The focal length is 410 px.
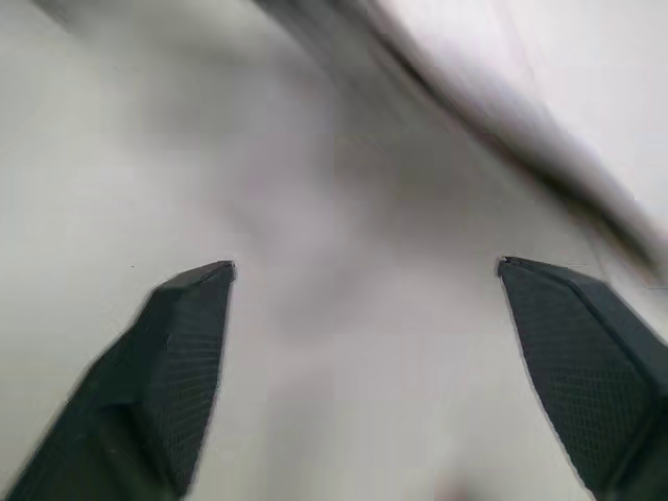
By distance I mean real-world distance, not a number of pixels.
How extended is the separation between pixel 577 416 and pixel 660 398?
18 millimetres

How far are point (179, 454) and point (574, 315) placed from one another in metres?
0.071

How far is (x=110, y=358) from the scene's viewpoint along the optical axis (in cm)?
6.2

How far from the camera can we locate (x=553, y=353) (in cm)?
7.9

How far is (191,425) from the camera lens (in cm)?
7.1

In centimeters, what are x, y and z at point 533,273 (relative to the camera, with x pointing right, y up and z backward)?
(4.2, -0.5, -8.5)

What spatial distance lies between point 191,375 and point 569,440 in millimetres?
68

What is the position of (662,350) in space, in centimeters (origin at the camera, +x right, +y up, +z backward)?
(5.0, -1.5, -6.1)

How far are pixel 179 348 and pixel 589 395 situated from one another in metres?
0.069

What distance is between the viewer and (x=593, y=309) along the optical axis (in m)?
0.068

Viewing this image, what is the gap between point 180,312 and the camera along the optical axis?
6.9 centimetres

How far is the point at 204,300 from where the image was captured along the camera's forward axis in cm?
8.0

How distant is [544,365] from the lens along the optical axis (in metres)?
0.082

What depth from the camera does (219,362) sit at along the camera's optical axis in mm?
89

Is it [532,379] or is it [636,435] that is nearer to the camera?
[636,435]

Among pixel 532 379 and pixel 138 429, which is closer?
pixel 138 429

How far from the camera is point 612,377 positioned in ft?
0.207

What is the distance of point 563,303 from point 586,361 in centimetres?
1.1

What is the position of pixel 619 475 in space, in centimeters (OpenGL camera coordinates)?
(4.5, -3.5, -6.2)
